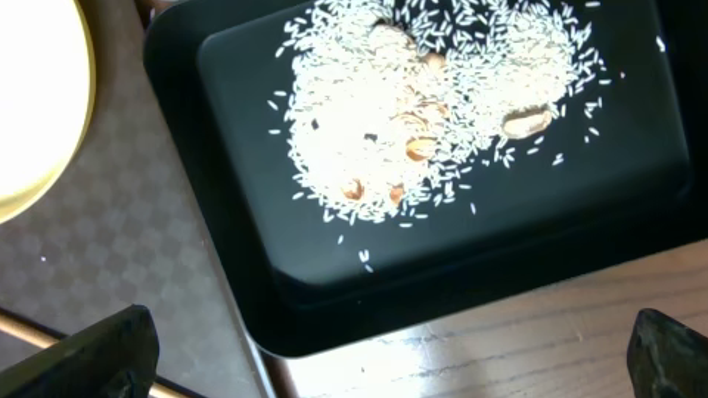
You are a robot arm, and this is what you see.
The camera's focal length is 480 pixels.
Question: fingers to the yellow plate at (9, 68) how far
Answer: Distance is 28.4 centimetres.

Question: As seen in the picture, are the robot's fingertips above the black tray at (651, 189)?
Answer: No.

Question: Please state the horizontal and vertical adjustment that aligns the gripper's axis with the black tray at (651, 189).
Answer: Move the gripper 15.1 centimetres right and 5.0 centimetres down.

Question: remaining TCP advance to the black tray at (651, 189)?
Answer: About 17.5 centimetres, forward only.

